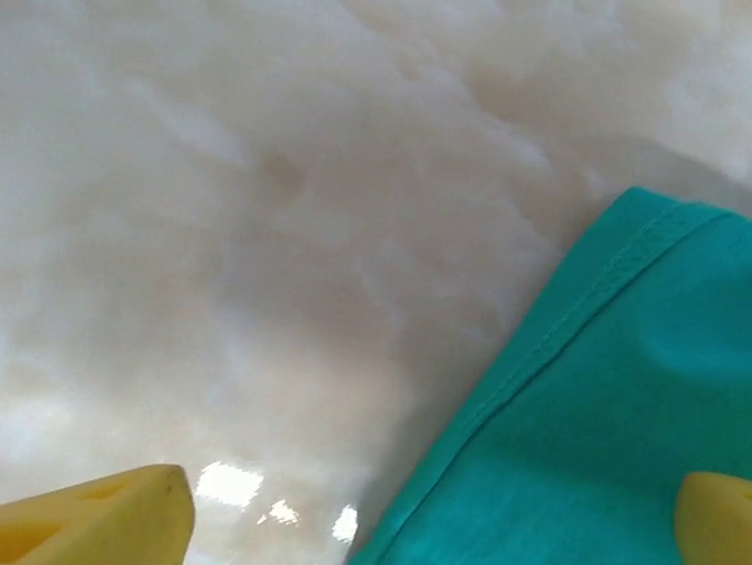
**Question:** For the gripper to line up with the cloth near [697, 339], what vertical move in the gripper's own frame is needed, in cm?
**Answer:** Up 1.1 centimetres.

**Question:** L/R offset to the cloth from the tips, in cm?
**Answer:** Right 5.9 centimetres.

